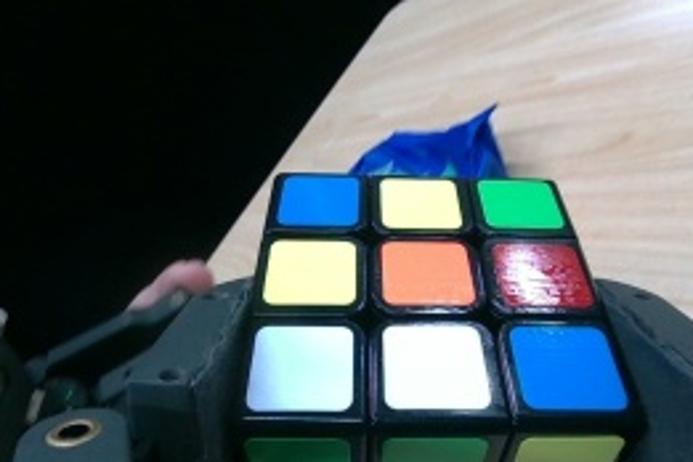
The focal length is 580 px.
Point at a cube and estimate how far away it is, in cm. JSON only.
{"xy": [428, 296], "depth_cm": 9.3}
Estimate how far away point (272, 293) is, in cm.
9.2
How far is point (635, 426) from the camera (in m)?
0.081
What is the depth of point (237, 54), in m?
1.074
